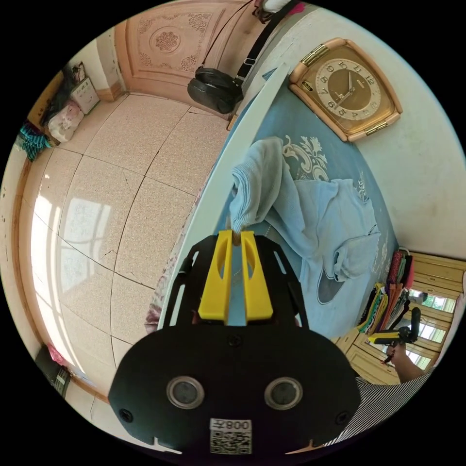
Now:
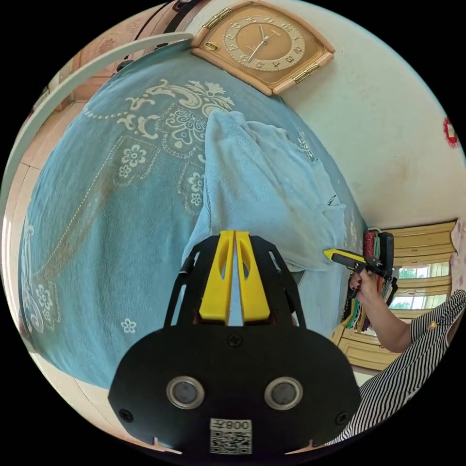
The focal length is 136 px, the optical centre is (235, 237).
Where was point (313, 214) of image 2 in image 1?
[357, 244]
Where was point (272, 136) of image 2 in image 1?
[345, 189]
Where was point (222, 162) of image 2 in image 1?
[323, 218]
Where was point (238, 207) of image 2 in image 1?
[325, 245]
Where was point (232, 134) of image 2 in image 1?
[329, 198]
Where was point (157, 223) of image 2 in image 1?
[294, 254]
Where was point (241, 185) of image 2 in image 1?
[328, 232]
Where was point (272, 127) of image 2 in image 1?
[346, 181]
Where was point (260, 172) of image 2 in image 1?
[337, 222]
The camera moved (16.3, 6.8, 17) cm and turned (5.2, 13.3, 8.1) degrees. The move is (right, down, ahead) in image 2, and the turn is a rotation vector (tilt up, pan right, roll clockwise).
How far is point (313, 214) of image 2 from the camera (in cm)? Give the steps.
In image 1: (357, 244)
Lens distortion: too large to triangulate
Estimated depth: about 33.2 cm
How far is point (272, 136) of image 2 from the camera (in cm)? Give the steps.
In image 1: (345, 189)
Lens distortion: too large to triangulate
Estimated depth: about 25.8 cm
